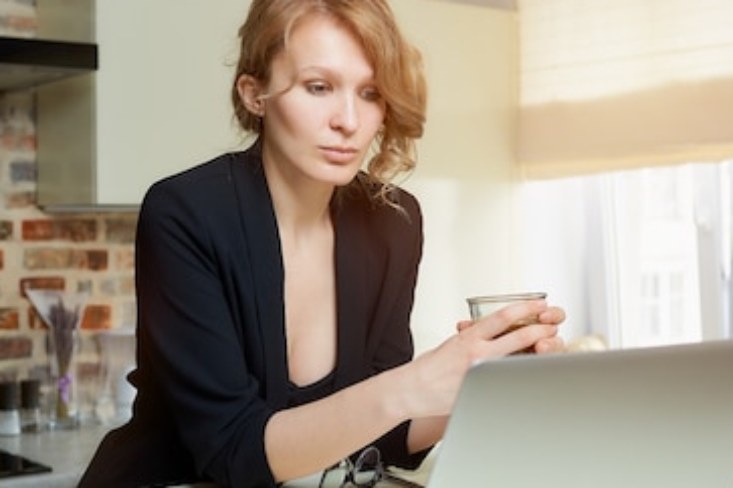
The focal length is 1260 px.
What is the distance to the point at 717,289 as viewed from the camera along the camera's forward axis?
146 inches

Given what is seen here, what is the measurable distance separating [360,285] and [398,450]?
0.26 meters

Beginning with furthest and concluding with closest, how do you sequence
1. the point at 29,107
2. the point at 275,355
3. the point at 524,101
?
the point at 524,101, the point at 29,107, the point at 275,355

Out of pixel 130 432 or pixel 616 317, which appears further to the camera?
pixel 616 317

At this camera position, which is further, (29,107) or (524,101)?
(524,101)

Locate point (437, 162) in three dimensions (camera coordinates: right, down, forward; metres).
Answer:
(0.20, -0.23, 3.63)

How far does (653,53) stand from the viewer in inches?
137

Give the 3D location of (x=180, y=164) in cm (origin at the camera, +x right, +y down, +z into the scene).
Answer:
(-46, -20, 309)

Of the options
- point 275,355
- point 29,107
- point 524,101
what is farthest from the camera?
point 524,101

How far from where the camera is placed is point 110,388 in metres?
3.33

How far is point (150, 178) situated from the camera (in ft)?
9.97

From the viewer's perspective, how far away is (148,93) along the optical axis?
9.95 ft

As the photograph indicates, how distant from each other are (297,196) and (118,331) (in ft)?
5.22

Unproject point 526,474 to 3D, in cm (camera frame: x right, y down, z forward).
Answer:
(15, 21, 115)

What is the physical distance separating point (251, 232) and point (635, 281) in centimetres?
246

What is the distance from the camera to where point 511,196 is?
3.85m

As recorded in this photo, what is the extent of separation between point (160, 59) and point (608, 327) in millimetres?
1781

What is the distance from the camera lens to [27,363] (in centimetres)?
326

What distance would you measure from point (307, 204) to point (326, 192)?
0.03 meters

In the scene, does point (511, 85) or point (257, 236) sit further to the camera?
point (511, 85)

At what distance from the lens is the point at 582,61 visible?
366 cm

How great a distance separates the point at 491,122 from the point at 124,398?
4.49 ft

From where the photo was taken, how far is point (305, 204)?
191cm
